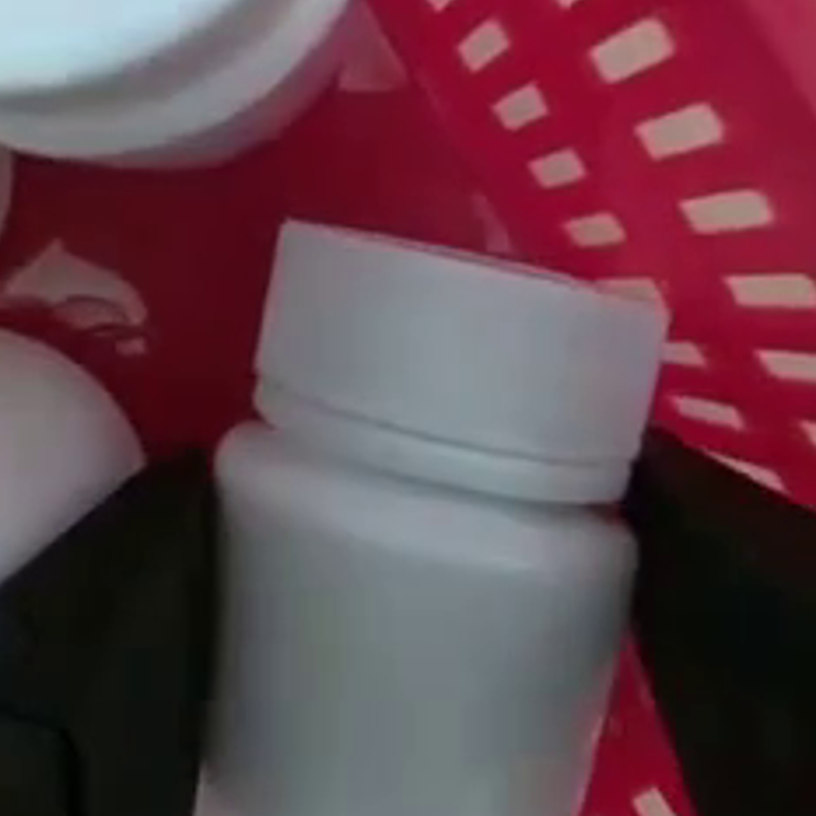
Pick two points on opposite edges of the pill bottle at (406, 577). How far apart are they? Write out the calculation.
Physical span ~ 3.1 cm
Edges: (221, 557), (628, 601)
Span in the image = sqrt((628 - 221)**2 + (601 - 557)**2) = 409 px
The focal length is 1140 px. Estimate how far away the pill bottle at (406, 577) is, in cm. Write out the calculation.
Depth = focal length * physical span / span in the image = 1140 * 3.1 / 409 = 8.6 cm
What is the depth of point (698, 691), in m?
0.085
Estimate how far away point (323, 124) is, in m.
0.119
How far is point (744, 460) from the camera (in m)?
0.102
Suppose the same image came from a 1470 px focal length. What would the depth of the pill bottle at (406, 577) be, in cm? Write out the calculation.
Depth = focal length * physical span / span in the image = 1470 * 3.1 / 409 = 11.1 cm
